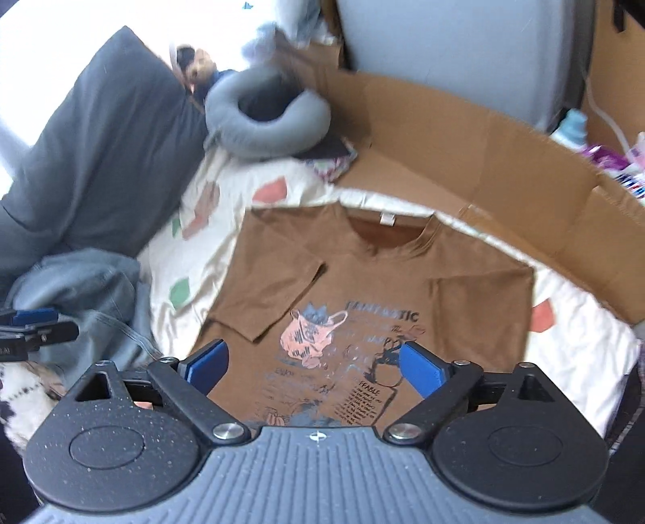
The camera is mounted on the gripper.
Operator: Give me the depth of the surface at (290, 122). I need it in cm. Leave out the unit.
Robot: 59.9
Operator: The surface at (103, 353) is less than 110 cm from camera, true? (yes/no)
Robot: Yes
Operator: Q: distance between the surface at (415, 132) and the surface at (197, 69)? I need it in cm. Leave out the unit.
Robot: 56.8
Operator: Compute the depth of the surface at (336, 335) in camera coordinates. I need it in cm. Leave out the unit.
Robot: 47.5
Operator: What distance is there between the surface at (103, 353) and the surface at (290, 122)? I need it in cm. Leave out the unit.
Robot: 64.7
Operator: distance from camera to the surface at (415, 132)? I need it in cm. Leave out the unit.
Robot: 56.7
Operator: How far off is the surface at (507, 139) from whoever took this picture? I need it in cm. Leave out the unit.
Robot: 39.5
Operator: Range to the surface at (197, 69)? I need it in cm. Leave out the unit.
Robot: 59.1
